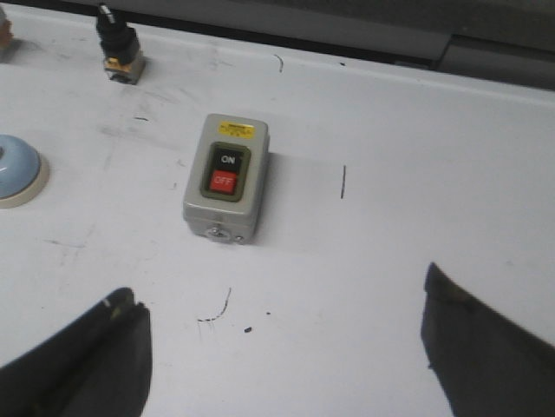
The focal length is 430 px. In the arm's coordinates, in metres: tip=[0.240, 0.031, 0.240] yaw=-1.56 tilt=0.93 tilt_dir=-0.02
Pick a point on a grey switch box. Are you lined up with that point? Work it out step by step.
Grey switch box: at (224, 190)
Spot straight below the gripper: (273, 413)
Error right in the picture: about -0.038 m
Error up in the picture: about 0.146 m
Picture right, in the arm's axes = (cos(yaw), sin(yaw)) = (cos(-1.56), sin(-1.56)) = (0.011, -1.000)
Picture up, in the arm's axes = (-sin(yaw), cos(yaw)) = (1.000, 0.011)
Move = error right * picture right + error up * picture up = -0.038 * (0.011, -1.000) + 0.146 * (1.000, 0.011) = (0.146, 0.040) m
Goal = tip + move = (0.240, 0.031) + (0.146, 0.040) = (0.386, 0.071) m
Distance to move = sqrt(0.146^2 + 0.040^2) = 0.151 m
Lined up (within 0.02 m)? 0.151 >= 0.02, so no
